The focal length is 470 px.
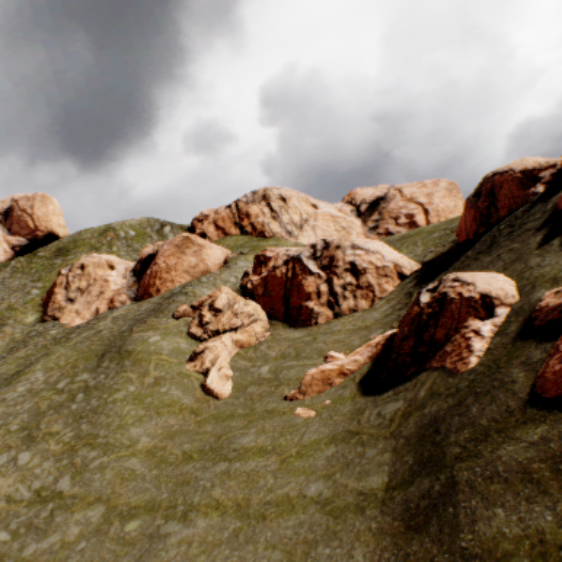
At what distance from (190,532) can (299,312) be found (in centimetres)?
1999

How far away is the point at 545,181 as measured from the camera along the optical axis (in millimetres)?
25679

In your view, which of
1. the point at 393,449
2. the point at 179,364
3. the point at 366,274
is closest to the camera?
the point at 393,449

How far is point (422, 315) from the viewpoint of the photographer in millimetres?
17850

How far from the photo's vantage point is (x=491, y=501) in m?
9.15

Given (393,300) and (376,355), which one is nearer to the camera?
(376,355)

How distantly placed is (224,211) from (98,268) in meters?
22.6

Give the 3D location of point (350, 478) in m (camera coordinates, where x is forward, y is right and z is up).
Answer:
(13.25, 1.98, -5.78)

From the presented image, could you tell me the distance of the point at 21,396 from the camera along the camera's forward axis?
27.7 meters

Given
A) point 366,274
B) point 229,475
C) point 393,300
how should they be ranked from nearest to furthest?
1. point 229,475
2. point 393,300
3. point 366,274

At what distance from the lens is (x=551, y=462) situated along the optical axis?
9.13 m

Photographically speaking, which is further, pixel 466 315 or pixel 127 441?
pixel 127 441

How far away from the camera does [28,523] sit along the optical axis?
16687mm

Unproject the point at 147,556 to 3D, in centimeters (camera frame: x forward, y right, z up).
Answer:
(1268, -391, -810)

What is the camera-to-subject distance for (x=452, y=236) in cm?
3843

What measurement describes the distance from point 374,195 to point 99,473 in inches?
2274

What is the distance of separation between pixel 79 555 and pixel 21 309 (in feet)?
146

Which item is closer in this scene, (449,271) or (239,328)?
(449,271)

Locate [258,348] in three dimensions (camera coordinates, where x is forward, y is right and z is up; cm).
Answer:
(2884, -149, -434)

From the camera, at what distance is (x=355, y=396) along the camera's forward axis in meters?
18.3

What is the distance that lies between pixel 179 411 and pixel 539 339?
52.1 ft

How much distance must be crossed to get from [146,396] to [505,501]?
62.1ft

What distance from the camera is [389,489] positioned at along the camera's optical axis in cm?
1179
